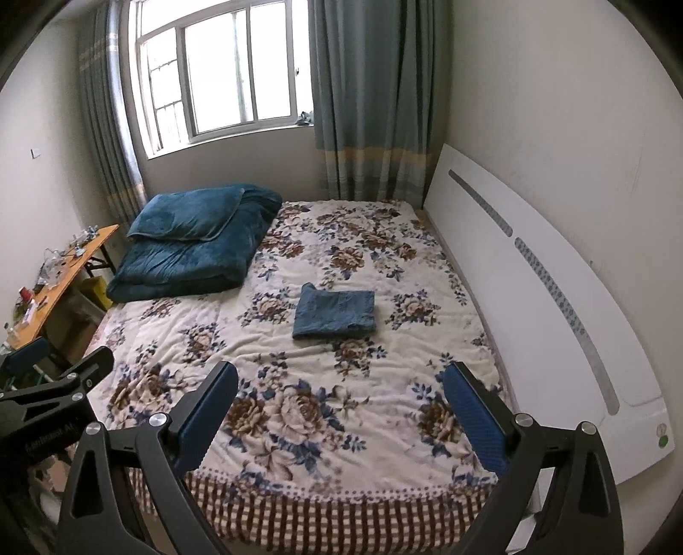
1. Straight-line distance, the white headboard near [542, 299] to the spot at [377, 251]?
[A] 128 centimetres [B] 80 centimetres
B
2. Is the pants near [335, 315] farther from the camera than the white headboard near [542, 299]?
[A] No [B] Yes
B
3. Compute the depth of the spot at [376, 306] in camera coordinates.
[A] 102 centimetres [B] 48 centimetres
A
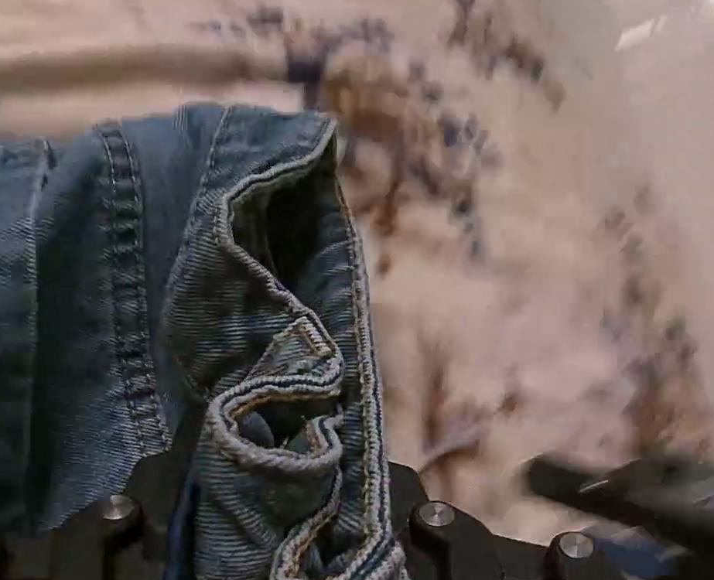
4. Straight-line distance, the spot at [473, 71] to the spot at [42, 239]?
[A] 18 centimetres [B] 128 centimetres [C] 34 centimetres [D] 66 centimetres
C
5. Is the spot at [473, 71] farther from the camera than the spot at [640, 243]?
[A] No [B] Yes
A
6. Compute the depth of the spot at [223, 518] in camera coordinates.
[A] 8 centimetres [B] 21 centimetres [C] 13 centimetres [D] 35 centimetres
A
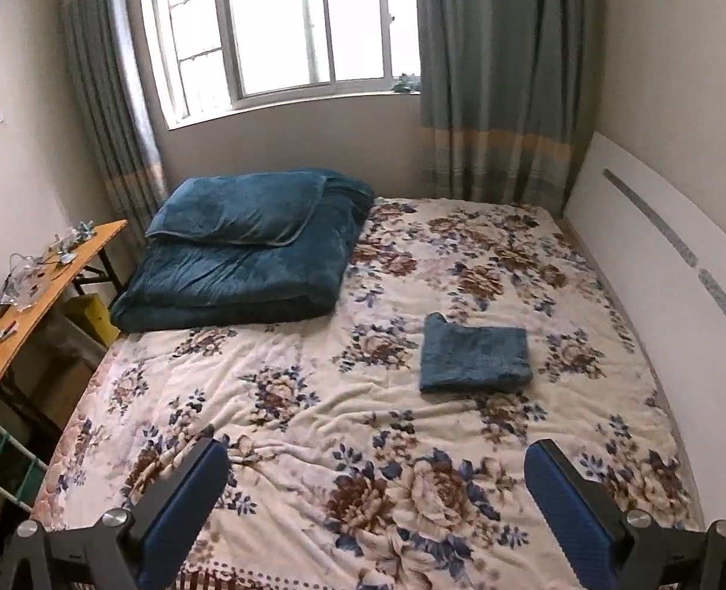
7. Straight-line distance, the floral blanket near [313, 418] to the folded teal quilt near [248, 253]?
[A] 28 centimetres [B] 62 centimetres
B
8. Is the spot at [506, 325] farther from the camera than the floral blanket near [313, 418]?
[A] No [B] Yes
B
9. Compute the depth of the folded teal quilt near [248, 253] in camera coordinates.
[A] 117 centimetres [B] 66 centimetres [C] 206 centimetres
A
